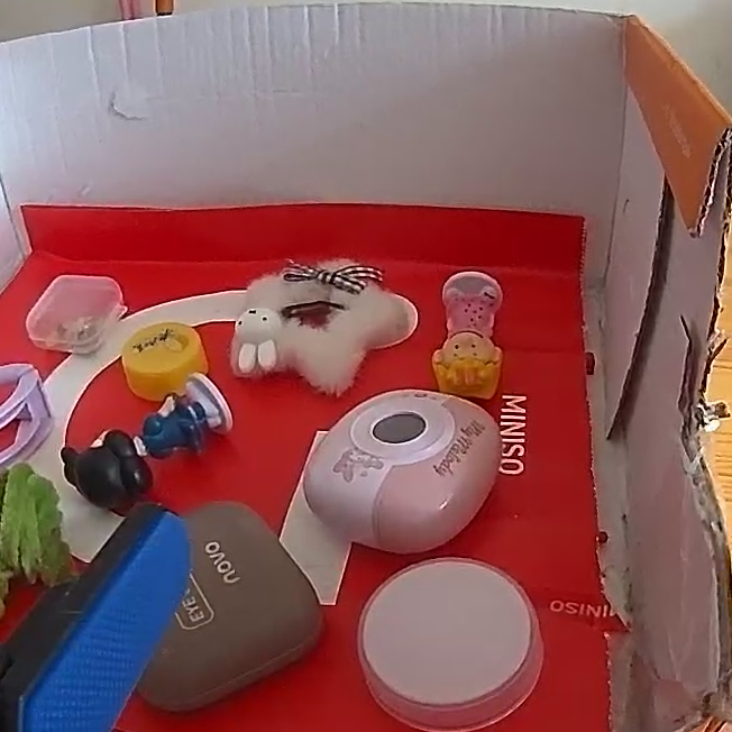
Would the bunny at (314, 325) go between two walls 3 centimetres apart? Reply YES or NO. NO
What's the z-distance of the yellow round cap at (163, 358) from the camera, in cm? around 21.6 centimetres
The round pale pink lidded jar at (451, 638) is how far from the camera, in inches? around 5.3 inches
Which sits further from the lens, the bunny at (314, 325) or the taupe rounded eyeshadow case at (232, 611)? the bunny
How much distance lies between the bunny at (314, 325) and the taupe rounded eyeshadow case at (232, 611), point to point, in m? around 0.116 metres
